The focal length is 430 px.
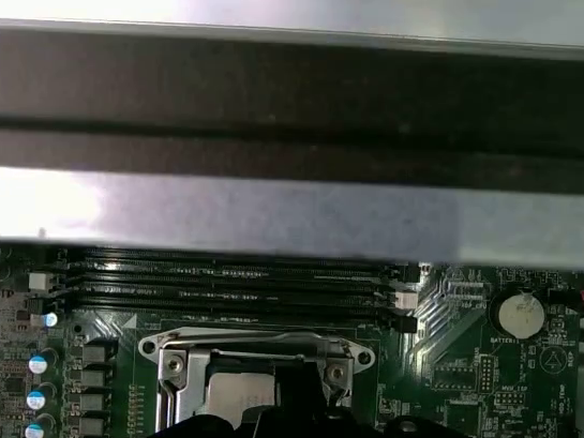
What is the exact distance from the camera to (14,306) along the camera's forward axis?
7.06 inches

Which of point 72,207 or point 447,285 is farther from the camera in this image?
point 447,285

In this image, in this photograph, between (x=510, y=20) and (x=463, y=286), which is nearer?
(x=463, y=286)

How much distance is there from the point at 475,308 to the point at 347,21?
151 mm

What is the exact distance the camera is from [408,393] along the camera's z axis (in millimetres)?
189

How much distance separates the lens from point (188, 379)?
0.580 ft

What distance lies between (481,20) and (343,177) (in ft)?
0.745

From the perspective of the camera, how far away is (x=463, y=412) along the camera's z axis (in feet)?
0.624

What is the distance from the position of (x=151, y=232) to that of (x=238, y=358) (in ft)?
0.508

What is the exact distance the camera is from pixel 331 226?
3.8cm

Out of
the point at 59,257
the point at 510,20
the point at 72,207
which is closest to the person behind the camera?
the point at 72,207

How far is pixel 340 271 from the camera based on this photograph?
7.26 inches

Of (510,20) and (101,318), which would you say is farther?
(510,20)

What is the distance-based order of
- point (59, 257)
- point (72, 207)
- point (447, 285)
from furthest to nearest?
point (447, 285) → point (59, 257) → point (72, 207)

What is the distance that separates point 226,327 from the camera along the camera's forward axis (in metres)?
0.183

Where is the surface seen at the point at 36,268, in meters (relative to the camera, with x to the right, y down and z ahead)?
(-0.103, 0.020, 0.166)

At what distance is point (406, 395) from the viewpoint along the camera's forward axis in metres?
0.188

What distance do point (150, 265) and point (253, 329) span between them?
0.172 feet

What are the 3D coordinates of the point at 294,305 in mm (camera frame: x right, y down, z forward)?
(1, 37, 184)

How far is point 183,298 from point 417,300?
0.320 ft

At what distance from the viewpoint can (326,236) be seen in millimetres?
37

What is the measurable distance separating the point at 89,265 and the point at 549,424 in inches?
8.43

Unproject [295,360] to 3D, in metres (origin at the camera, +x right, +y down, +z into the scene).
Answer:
(0.001, 0.060, 0.182)
